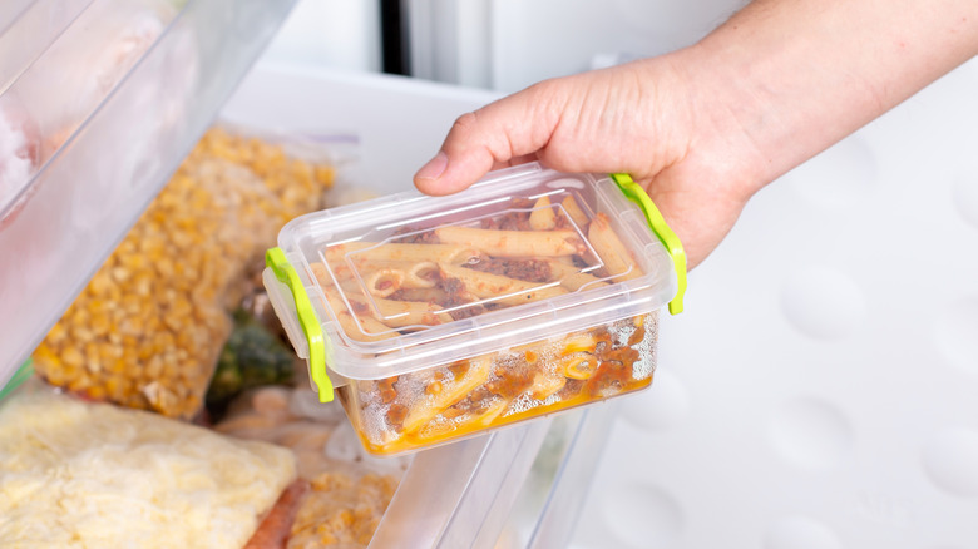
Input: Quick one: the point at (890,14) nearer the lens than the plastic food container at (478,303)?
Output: Nope.
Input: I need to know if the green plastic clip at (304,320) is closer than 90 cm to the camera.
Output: Yep.
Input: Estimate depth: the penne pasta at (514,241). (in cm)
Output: 57.6 cm.
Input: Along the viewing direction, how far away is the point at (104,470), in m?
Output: 0.615 m.
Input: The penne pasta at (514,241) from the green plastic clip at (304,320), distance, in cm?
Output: 9.8 cm.
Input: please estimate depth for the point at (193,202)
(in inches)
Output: 30.4 in.
